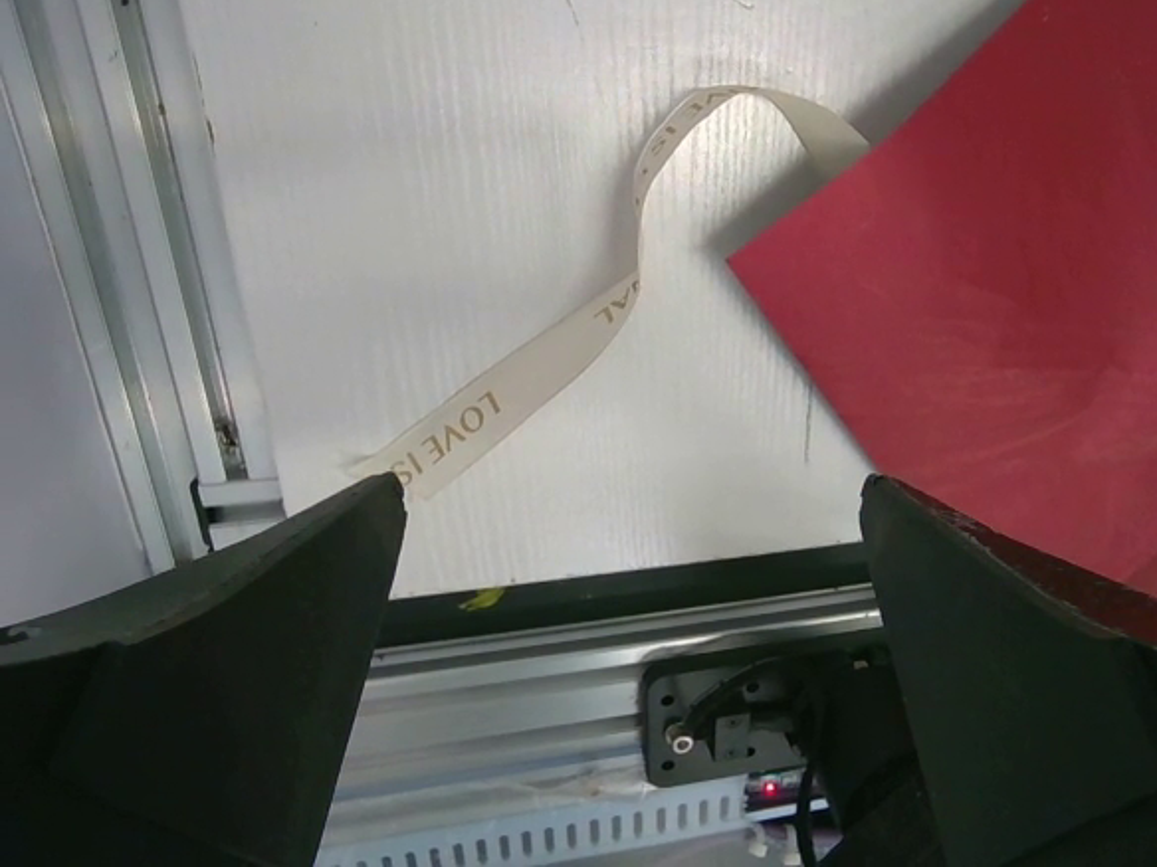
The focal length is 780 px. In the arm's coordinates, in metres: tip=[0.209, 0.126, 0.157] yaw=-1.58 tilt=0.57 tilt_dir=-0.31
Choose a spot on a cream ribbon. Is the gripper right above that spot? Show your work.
Cream ribbon: at (496, 402)
Where the gripper would land: (560, 318)
Gap right in the image: about -0.025 m
Gap up in the image: about -0.031 m
Image right, in the arm's axes = (cos(yaw), sin(yaw)) = (cos(-1.58), sin(-1.58)) = (-0.009, -1.000)
Image up, in the arm's axes = (-sin(yaw), cos(yaw)) = (1.000, -0.009)
Move = gap right * image right + gap up * image up = -0.025 * (-0.009, -1.000) + (-0.031) * (1.000, -0.009) = (-0.031, 0.025) m
Target = tip + move = (0.209, 0.126) + (-0.031, 0.025) = (0.178, 0.151) m
Length of the move = sqrt((-0.031)^2 + 0.025^2) = 0.040 m
Lined up (within 0.02 m)? 0.040 >= 0.02, so no
